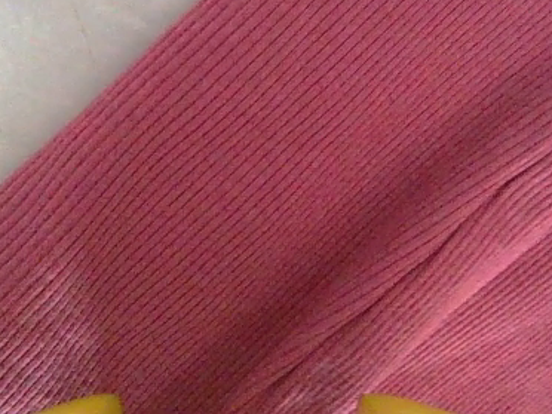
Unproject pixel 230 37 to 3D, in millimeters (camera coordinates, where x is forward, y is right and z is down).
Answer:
(91, -7, -26)

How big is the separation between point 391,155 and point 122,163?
1.85 inches

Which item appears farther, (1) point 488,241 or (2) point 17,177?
(1) point 488,241

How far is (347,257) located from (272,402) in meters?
0.03

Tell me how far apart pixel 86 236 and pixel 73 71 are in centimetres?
2.7

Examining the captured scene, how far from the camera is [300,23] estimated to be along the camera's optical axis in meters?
0.09

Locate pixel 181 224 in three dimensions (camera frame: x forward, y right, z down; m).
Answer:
(0.098, -0.016, 0.003)

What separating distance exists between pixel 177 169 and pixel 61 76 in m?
0.02

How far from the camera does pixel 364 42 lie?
0.320 feet

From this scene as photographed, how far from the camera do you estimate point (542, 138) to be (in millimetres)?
110

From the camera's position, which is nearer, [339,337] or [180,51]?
[180,51]

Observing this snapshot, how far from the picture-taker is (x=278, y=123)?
97mm

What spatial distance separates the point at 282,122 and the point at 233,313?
0.117 ft

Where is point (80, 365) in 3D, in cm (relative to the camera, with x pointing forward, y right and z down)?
(10.1, -3.5, 2.8)

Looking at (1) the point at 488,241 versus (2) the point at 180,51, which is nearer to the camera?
(2) the point at 180,51

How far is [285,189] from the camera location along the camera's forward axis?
10.1 cm

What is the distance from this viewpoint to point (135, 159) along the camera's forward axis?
9.4 centimetres

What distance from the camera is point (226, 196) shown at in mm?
99

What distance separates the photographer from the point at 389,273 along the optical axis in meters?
0.11

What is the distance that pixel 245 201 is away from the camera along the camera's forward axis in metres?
0.10

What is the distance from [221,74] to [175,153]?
15 millimetres
